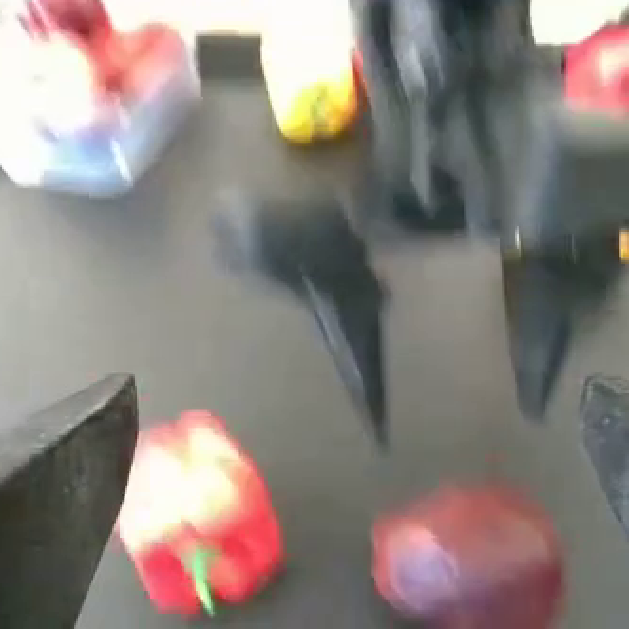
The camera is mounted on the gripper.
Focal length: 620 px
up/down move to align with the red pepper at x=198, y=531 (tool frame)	12.3 cm down
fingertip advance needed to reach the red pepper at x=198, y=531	10.7 cm
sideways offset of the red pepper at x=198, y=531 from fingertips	5.5 cm left
